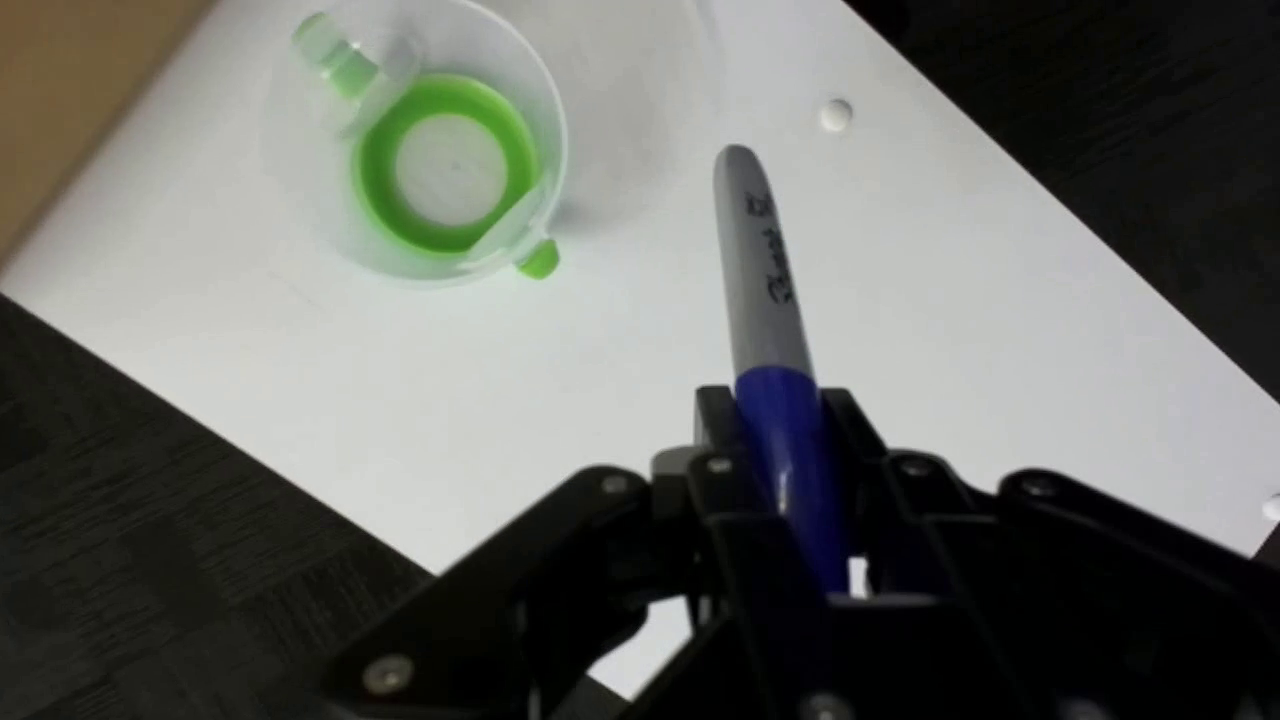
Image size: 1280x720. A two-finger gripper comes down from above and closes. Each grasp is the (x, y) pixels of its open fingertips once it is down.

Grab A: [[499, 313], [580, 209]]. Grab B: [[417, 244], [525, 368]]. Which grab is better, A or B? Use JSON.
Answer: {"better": "A", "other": "misses"}

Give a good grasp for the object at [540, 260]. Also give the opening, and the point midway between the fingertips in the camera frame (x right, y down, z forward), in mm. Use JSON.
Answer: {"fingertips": [[485, 287], [575, 226]], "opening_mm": 44, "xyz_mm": [-47, -43, 299]}

